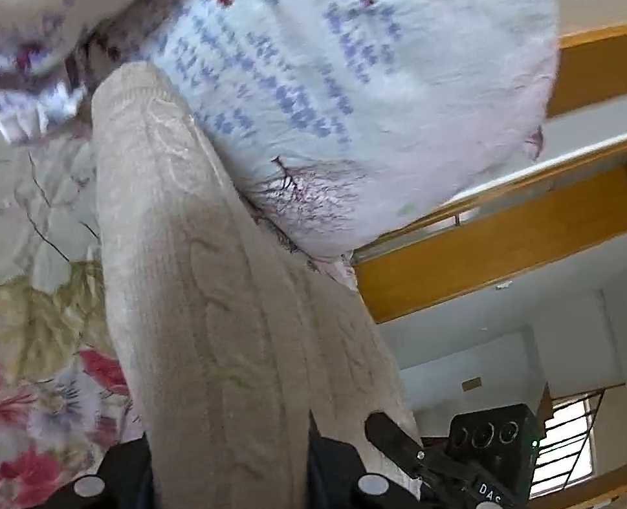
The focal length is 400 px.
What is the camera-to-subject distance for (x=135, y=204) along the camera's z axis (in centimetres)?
12.0

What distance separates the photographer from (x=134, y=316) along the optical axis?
0.102m

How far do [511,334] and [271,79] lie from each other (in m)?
4.079

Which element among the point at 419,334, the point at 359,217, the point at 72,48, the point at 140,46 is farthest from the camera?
the point at 419,334

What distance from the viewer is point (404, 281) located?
1757 mm

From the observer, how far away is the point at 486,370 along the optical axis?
3.659m

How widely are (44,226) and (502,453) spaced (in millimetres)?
319

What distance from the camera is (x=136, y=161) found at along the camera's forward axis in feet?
0.414

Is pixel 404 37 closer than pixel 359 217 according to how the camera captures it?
Yes

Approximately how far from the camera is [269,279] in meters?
0.126

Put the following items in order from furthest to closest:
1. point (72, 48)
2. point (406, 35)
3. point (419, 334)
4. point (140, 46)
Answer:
point (419, 334)
point (406, 35)
point (140, 46)
point (72, 48)

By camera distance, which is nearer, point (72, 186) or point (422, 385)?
point (72, 186)

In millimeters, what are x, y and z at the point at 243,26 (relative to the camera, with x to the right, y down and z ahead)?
(-32, -131, 198)

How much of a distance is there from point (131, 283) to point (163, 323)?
0.018 meters

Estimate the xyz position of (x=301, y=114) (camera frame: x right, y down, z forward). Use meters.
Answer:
(-0.005, -0.096, 0.261)

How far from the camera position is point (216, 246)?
0.118 metres

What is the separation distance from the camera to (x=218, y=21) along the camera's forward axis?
7.48 inches

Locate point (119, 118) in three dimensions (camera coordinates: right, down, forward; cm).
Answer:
(-7.4, -5.7, 13.9)

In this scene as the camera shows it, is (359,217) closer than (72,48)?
No

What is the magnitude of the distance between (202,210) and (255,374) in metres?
0.055

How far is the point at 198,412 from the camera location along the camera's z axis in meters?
0.088

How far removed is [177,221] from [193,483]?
7.7 cm
